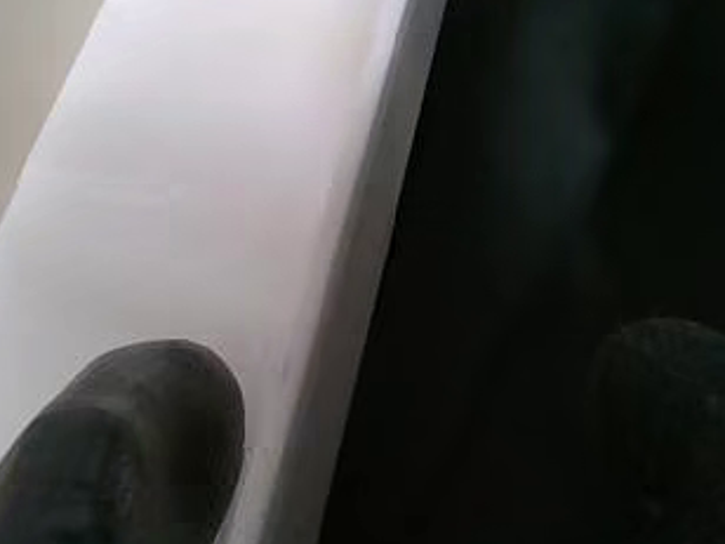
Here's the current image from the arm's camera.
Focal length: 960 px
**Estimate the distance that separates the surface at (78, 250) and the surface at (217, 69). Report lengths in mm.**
42 millimeters

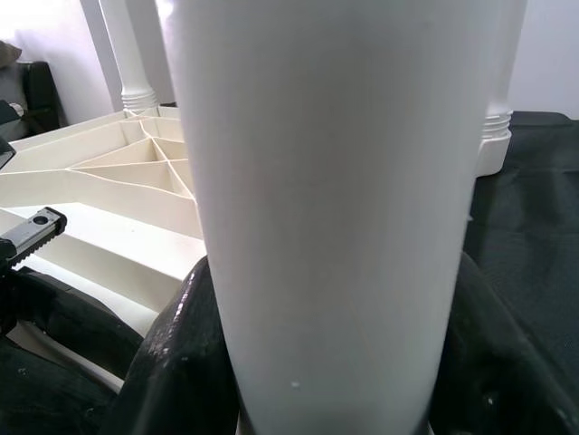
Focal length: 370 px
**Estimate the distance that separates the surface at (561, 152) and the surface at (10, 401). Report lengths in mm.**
555 millimeters

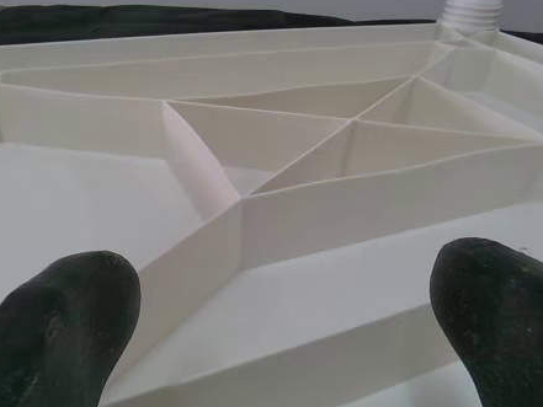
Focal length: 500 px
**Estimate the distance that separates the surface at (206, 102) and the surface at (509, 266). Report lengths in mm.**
203 millimeters

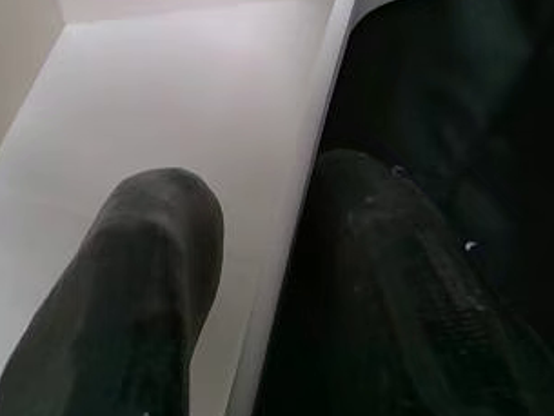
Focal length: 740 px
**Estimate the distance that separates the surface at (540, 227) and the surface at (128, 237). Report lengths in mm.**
88 millimeters

